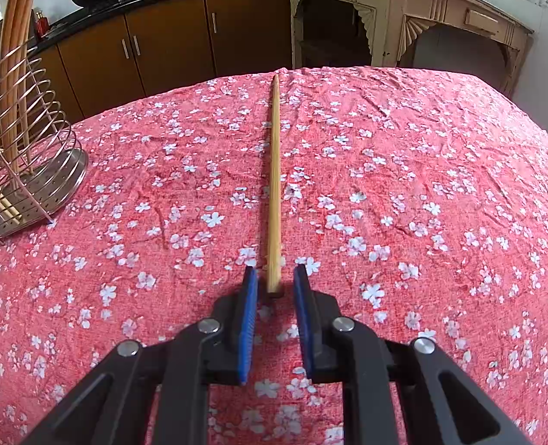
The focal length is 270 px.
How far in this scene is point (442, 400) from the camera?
44mm

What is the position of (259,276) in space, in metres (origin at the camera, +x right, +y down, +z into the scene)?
(-0.007, 0.027, 0.132)

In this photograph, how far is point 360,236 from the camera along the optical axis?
14.5cm

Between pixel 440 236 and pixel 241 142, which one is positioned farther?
pixel 241 142

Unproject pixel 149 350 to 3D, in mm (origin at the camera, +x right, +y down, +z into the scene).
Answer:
(-38, 40, 69)

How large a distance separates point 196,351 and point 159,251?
0.091 metres

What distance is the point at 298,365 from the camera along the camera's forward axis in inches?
4.12

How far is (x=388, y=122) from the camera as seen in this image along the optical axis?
8.72 inches

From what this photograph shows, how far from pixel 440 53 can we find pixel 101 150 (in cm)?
161.1

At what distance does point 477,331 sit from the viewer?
103mm

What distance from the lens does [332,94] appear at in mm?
256

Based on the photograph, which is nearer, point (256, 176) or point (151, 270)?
point (151, 270)

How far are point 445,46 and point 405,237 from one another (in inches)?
59.72

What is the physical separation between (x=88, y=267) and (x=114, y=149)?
0.125 metres

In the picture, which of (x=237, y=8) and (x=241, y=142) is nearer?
(x=241, y=142)

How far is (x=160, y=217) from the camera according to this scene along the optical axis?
0.520 ft

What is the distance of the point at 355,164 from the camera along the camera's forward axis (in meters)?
0.184

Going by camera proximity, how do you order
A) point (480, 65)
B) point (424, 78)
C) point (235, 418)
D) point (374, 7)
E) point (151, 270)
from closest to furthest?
1. point (235, 418)
2. point (151, 270)
3. point (424, 78)
4. point (374, 7)
5. point (480, 65)

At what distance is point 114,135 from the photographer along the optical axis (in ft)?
0.730

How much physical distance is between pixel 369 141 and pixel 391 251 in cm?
10.5

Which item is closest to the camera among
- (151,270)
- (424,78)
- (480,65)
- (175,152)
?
(151,270)

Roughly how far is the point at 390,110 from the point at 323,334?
0.242 metres

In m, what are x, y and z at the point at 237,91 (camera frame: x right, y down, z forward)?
(-0.040, -0.142, 0.263)
